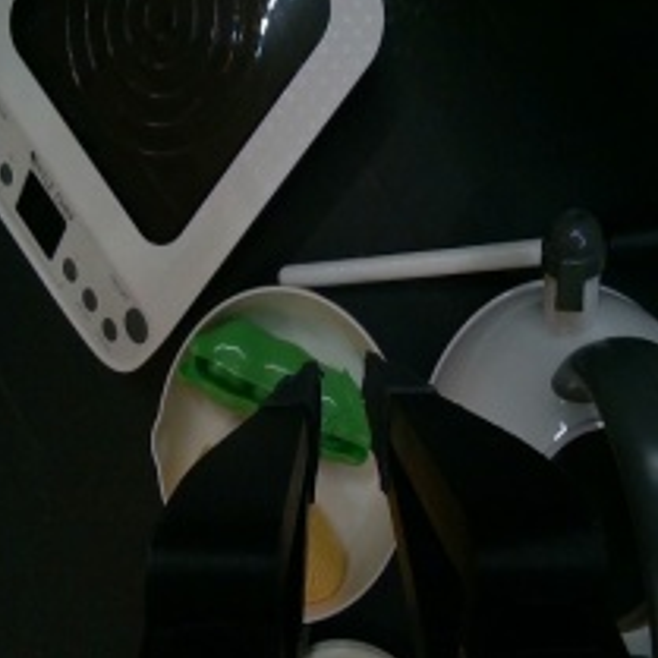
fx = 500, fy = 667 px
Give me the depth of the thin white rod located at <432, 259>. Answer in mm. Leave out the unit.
230

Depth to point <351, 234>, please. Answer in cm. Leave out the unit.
24.6

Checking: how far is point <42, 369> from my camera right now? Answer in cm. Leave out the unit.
27.9

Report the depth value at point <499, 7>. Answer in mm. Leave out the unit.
231

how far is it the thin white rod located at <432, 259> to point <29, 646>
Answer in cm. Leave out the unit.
29.4

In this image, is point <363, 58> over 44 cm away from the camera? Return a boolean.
false

